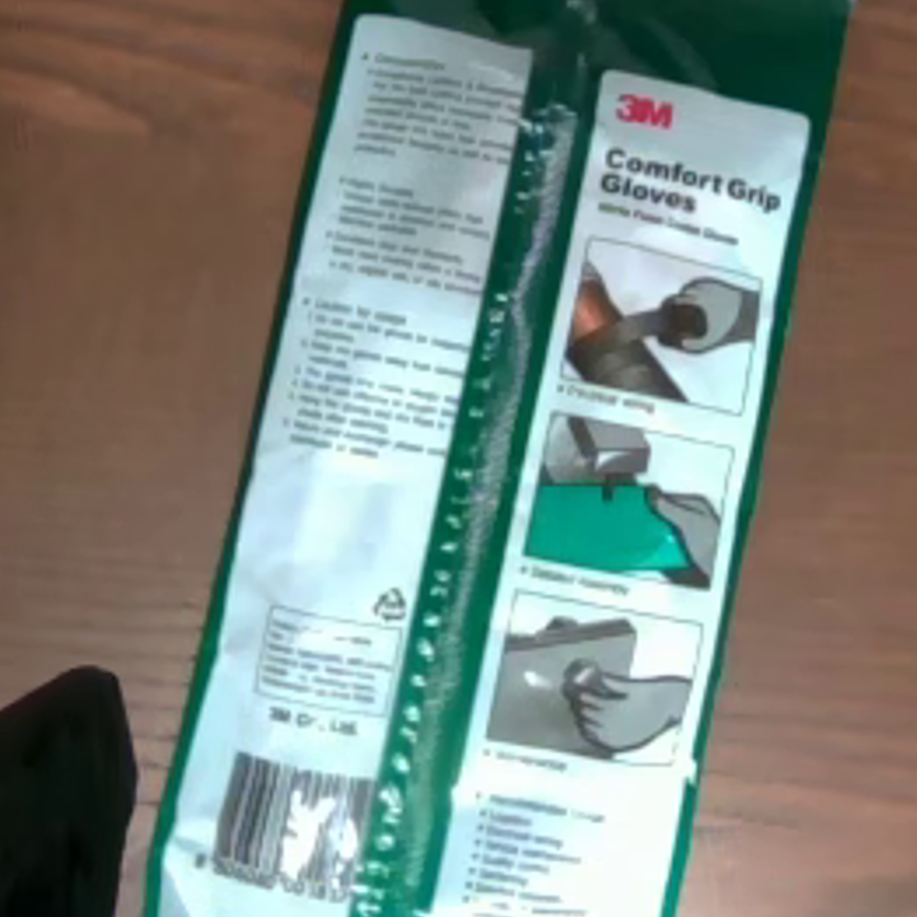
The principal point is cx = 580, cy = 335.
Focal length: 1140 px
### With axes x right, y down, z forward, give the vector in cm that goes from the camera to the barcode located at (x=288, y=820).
[-7.2, 11.9, 27.8]

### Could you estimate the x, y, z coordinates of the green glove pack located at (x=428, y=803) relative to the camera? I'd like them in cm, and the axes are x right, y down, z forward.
[-3.9, 11.7, 28.2]

